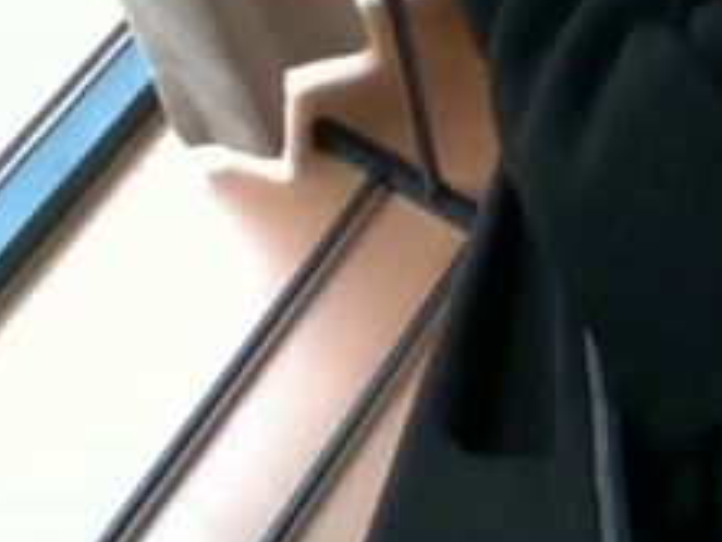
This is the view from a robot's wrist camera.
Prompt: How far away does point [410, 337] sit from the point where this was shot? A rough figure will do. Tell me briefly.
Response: The depth of point [410, 337] is 1.3 m.

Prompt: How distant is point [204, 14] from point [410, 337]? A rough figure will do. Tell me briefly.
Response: The distance of point [410, 337] from point [204, 14] is about 0.4 m.

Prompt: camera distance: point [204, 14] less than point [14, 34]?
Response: yes

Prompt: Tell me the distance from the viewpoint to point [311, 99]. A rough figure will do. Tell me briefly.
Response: The z-distance from the camera to point [311, 99] is 1.5 m.

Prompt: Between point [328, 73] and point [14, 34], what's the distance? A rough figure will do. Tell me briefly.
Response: distance from point [328, 73] to point [14, 34] is roughly 0.4 m

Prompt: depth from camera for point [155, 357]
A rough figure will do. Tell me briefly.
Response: The estimated depth of point [155, 357] from the camera is 1.3 m.

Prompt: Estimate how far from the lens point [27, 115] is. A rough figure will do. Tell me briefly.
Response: In this image, the depth of point [27, 115] is roughly 1.4 m.

